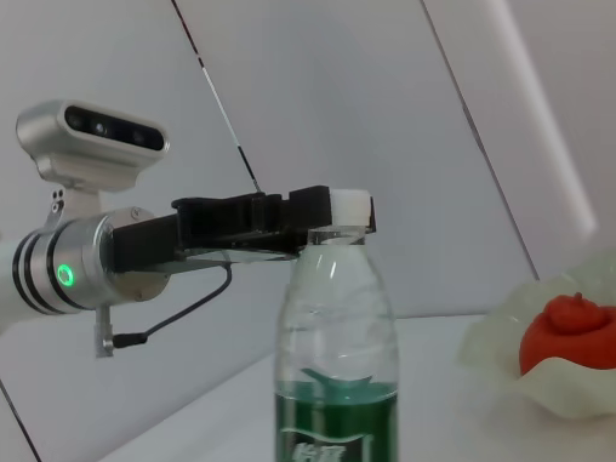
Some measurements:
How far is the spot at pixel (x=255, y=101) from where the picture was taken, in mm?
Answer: 967 mm.
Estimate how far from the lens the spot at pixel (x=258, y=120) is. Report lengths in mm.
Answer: 977 mm.
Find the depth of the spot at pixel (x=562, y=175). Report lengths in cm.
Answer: 65 cm.
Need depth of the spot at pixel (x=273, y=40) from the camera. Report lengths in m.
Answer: 0.89 m.
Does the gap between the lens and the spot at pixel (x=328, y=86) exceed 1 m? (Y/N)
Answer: N.
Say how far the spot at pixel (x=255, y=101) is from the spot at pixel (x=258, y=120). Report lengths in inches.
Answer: 1 in.
